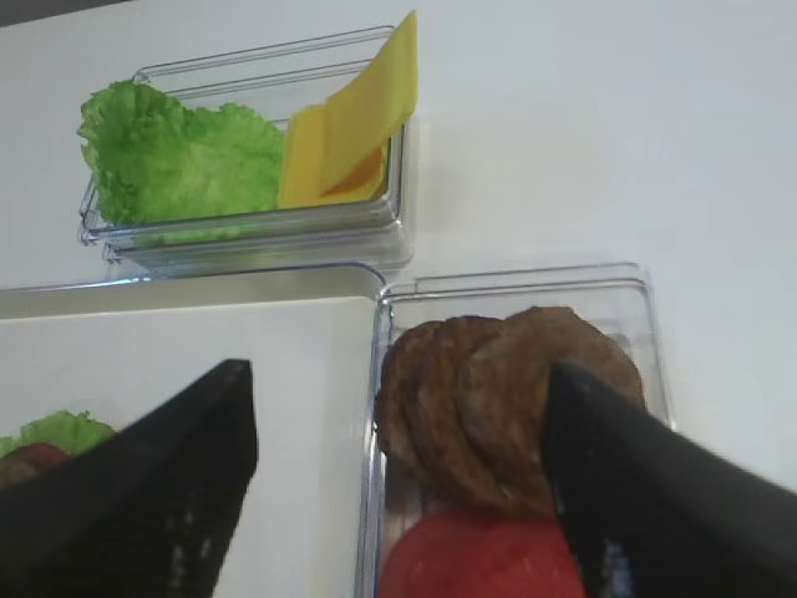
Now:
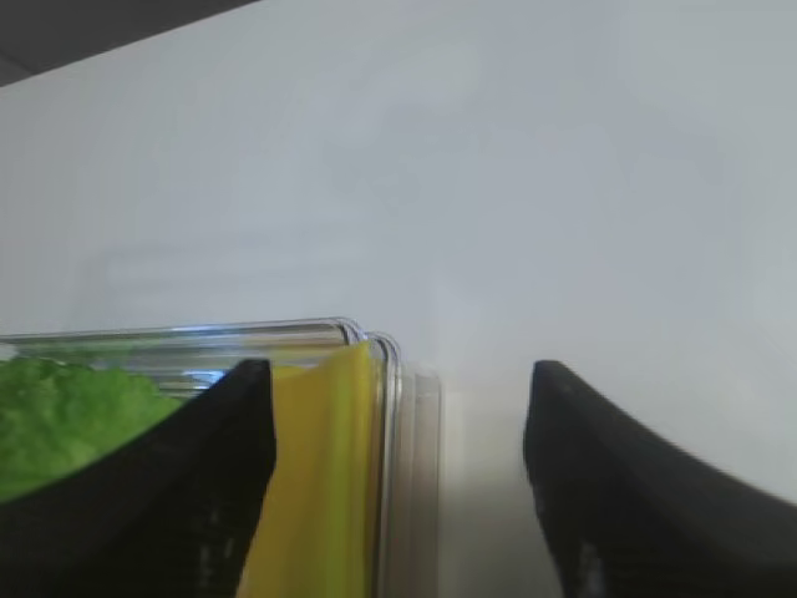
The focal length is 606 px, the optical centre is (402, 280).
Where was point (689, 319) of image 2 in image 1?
[540, 80]
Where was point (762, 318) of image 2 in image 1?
[571, 76]
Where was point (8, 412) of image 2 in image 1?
[160, 115]
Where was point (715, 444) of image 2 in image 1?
[550, 121]
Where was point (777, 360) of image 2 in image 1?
[576, 89]
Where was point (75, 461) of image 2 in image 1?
[196, 152]
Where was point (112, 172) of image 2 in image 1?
[190, 47]
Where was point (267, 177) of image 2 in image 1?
[310, 43]
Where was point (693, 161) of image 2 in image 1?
[543, 25]
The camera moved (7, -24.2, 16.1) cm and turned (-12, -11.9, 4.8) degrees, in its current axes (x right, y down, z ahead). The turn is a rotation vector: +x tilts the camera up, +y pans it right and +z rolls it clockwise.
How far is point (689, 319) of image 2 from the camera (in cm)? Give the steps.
In image 1: (540, 80)
Lens distortion: small
Without the rotation = (540, 80) rotated by (12, 11.9, -4.8) degrees = (678, -116)
Parallax in y = -116 - 319 = -435 px
Pixels from centre = -116 - 280 = -396 px
Depth = (focal length · move down - pixels from centre · move ahead) / parallax = (606 · (-24.2) - (-396) · 16.1) / (-435) = (-14665.2 - (-6375.6)) / (-435) = -8289.6 / (-435) = 19.1 cm
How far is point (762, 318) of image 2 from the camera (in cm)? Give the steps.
In image 1: (571, 76)
Lens distortion: small
Without the rotation = (571, 76) rotated by (12, 11.9, -4.8) degrees = (718, -128)
Parallax in y = -128 - 318 = -446 px
Pixels from centre = -128 - 280 = -408 px
Depth = (focal length · move down - pixels from centre · move ahead) / parallax = (606 · (-24.2) - (-408) · 16.1) / (-446) = (-14665.2 - (-6568.8)) / (-446) = -8096.4 / (-446) = 18.2 cm
